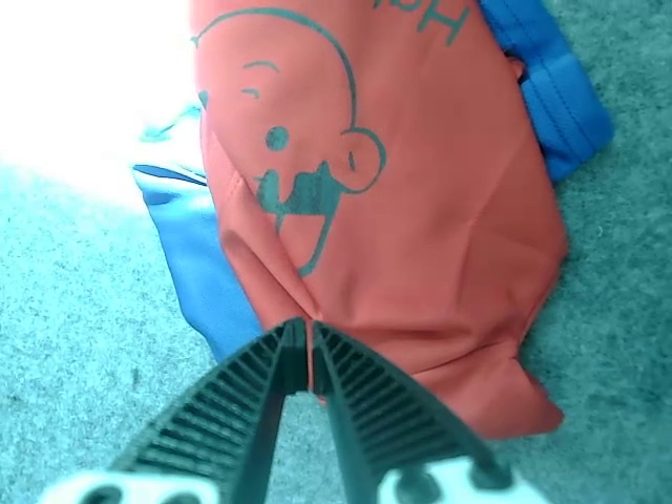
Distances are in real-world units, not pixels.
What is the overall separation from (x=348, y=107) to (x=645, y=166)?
131 mm

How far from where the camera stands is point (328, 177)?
199 millimetres

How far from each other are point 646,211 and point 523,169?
2.31 inches

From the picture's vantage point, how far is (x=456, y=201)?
200 millimetres

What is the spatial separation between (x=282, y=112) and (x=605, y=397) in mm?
183

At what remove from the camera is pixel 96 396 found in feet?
0.860

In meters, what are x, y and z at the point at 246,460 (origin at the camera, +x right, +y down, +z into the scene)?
(-0.016, 0.037, 0.085)

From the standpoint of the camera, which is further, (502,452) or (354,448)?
(502,452)

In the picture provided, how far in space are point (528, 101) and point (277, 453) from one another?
19.8cm

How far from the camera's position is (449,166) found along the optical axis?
0.652ft

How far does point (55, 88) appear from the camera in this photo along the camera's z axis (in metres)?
0.282

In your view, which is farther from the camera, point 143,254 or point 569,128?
point 143,254

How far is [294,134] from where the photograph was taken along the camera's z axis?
7.85 inches

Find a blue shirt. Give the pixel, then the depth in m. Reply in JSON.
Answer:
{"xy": [201, 263], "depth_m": 0.223}

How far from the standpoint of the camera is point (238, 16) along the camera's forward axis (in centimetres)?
21.2

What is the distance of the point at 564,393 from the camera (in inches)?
8.14

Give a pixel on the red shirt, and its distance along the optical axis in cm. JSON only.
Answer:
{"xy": [420, 210], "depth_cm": 20.0}

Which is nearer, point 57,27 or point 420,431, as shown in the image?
point 420,431

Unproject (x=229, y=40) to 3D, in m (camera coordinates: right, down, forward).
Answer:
(-0.047, -0.094, 0.211)
